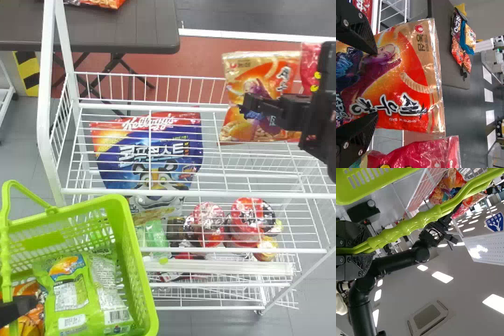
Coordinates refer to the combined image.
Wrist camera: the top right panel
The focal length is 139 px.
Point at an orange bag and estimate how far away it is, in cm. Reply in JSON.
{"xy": [416, 59], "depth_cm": 15.9}
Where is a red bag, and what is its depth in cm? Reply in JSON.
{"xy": [428, 154], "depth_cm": 17.2}
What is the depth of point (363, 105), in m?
0.158
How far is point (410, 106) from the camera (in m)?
0.151
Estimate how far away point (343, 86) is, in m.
0.167
